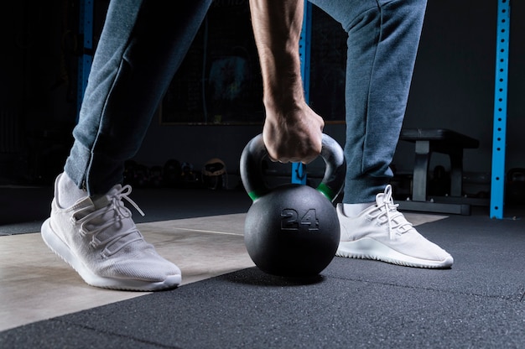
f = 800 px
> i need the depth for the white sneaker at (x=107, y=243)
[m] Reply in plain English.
I'd estimate 1.46 m.
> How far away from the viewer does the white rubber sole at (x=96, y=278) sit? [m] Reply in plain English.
Around 1.45 m.
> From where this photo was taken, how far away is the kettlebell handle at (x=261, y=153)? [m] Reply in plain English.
Its depth is about 1.51 m.
